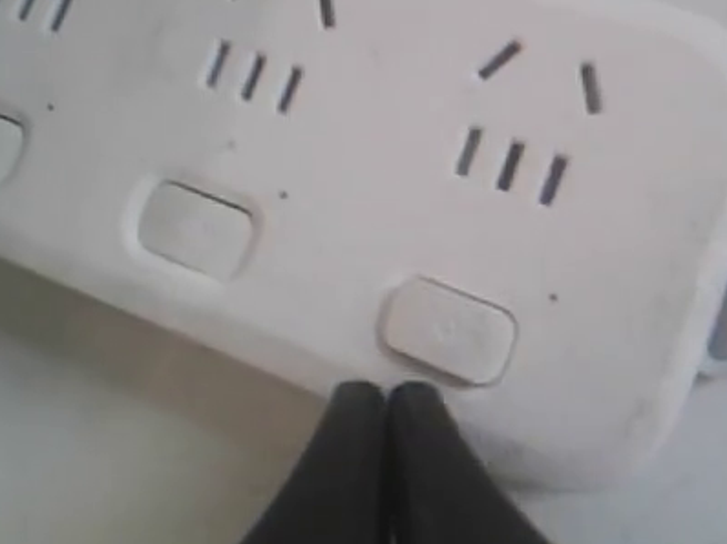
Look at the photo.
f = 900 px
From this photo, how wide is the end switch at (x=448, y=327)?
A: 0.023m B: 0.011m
B
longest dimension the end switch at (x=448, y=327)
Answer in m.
0.018m
